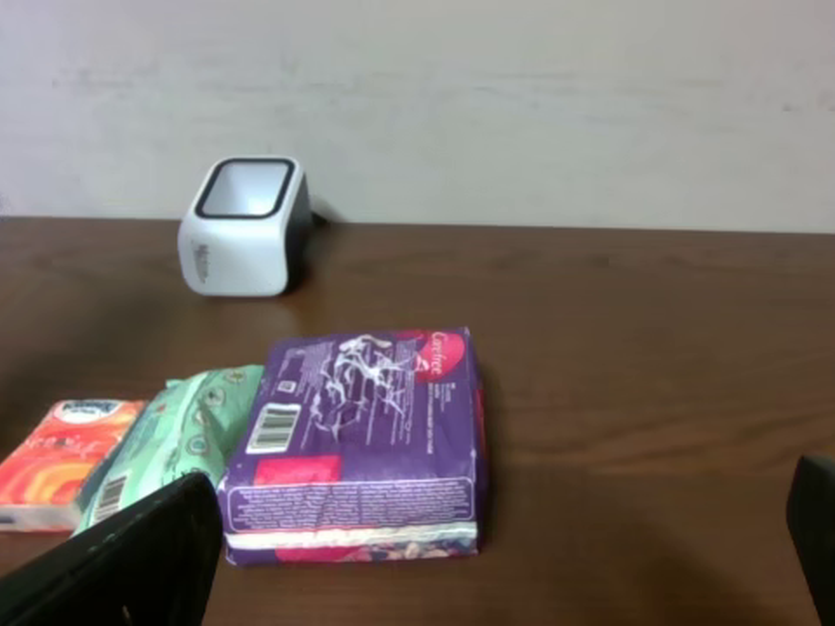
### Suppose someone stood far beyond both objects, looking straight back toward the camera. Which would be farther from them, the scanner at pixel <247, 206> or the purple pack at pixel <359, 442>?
the purple pack

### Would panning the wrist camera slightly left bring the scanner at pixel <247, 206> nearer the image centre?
yes

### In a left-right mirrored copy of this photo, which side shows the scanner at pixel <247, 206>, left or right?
right

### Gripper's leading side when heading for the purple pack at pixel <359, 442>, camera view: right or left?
left

